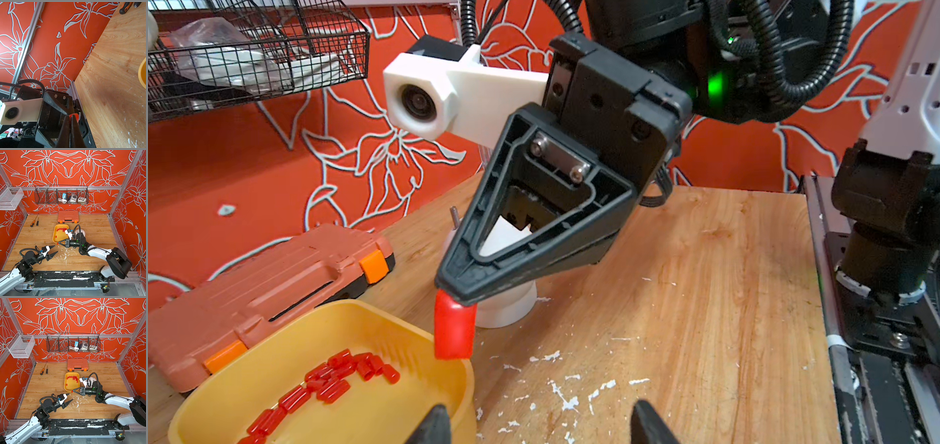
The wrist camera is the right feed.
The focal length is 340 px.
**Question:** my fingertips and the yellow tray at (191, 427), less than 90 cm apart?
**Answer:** Yes

